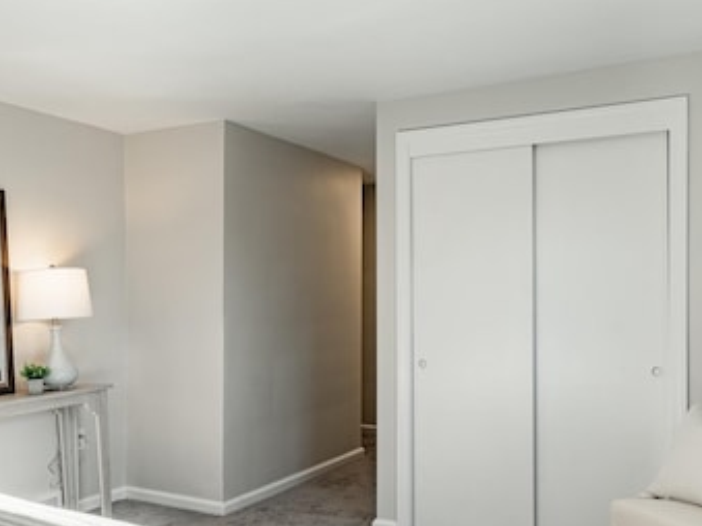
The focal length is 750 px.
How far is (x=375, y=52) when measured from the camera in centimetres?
332

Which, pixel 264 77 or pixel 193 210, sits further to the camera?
pixel 193 210

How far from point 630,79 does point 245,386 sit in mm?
2695

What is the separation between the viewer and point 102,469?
4010 mm

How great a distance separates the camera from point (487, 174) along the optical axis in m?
3.84

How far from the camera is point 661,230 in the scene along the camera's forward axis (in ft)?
11.3

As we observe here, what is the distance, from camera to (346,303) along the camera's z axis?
5810mm

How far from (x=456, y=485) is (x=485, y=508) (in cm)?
18

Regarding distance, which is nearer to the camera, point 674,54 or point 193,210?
point 674,54

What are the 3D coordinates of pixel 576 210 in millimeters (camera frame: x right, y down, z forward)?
(1072, -245, 3650)

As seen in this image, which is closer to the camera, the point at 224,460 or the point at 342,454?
the point at 224,460

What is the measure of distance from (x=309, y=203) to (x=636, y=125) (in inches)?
96.2

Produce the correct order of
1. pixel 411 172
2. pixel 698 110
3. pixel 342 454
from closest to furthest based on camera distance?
pixel 698 110
pixel 411 172
pixel 342 454

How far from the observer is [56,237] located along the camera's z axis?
4295 mm

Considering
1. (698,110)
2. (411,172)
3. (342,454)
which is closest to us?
(698,110)

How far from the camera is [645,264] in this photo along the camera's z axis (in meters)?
3.48

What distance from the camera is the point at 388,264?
4.06 m

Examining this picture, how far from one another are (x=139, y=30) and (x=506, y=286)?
6.74ft

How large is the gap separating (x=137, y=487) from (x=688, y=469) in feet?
10.8

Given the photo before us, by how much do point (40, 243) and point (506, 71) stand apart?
266cm

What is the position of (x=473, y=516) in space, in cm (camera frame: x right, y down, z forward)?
(62, 130, 380)

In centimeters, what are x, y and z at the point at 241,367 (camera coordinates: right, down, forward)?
(-67, 64, 454)

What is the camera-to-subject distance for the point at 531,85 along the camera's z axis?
3744mm
